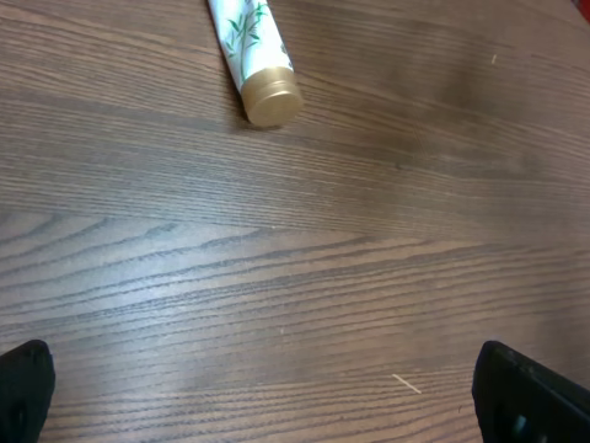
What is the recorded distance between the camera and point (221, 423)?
27.5cm

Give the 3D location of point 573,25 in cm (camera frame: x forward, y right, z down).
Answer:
(66.8, 43.6, -30.9)

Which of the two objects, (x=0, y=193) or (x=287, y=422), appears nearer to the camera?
(x=0, y=193)

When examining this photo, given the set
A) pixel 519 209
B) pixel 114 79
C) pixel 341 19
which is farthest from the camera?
pixel 519 209

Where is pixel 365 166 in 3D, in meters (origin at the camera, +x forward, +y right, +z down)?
(0.395, 0.067, -0.053)

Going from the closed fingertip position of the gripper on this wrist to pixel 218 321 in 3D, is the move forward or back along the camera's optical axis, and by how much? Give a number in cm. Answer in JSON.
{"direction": "forward", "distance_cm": 19.7}

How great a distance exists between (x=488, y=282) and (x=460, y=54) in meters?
0.281

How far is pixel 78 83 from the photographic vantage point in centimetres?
28.5

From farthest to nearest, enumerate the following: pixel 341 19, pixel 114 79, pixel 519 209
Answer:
pixel 519 209
pixel 341 19
pixel 114 79

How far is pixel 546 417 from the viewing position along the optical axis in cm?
7.1

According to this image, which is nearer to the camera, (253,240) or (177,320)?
(177,320)

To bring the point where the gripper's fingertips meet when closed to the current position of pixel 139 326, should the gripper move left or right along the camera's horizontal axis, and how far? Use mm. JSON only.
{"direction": "left", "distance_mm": 97}

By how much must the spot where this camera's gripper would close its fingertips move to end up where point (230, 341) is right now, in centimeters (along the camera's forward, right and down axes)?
(19.7, -3.8, 5.5)

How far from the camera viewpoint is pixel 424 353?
372 mm

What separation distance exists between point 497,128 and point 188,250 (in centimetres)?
41.1

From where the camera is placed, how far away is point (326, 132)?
0.384 metres

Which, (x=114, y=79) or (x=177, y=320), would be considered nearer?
(x=177, y=320)

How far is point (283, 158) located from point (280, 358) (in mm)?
168

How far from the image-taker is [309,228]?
34.8 cm

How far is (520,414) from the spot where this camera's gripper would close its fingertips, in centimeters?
5.4

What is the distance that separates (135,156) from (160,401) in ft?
0.577

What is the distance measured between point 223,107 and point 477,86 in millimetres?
341

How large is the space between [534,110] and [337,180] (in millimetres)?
345

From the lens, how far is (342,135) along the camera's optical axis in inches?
15.42

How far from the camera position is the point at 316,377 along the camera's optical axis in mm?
317

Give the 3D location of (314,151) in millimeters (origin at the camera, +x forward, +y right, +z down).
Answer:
(371, 17, -64)

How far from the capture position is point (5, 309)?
0.230 m
